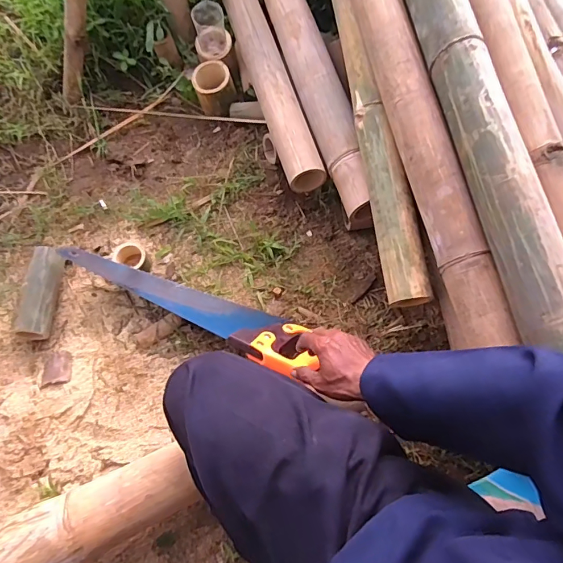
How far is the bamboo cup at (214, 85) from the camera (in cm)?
93.1
